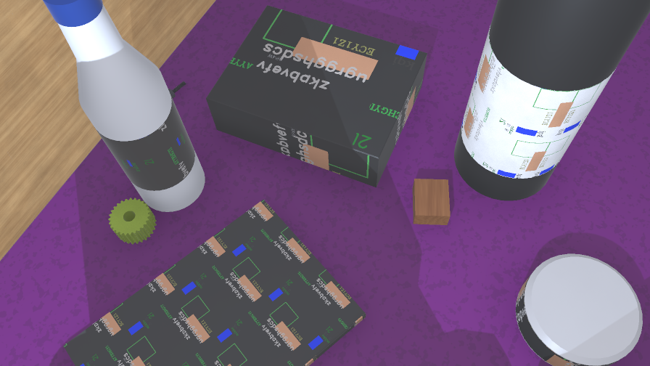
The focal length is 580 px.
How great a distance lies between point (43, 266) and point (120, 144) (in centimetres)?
15.5

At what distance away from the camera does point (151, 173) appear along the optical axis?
462 mm

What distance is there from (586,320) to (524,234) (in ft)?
0.309

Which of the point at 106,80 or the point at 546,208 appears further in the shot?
the point at 546,208

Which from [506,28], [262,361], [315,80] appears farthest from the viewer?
[315,80]

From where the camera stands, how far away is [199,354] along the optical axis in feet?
1.476

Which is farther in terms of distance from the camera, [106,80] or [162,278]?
[162,278]

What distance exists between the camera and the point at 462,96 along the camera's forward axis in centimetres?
57.1

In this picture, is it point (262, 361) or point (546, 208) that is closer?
point (262, 361)

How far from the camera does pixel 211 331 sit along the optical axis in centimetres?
45.8

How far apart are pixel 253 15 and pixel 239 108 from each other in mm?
170

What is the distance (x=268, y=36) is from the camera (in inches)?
21.67

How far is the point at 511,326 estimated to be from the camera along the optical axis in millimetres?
461

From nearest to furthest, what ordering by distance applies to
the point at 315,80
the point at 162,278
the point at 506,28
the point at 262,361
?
the point at 506,28 → the point at 262,361 → the point at 162,278 → the point at 315,80

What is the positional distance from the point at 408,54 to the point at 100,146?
0.304 m

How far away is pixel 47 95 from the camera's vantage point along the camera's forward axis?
852mm

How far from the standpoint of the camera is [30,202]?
2.977ft

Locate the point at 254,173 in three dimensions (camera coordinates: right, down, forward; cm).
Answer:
(-6.5, -0.9, 53.8)

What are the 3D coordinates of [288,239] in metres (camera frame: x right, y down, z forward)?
(-0.031, 0.048, 0.494)

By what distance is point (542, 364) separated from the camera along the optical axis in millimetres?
446

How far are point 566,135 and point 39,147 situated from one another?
2.476 ft

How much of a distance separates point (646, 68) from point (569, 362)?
0.323 m

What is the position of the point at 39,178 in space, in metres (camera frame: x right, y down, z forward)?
(-0.442, -0.007, 0.905)
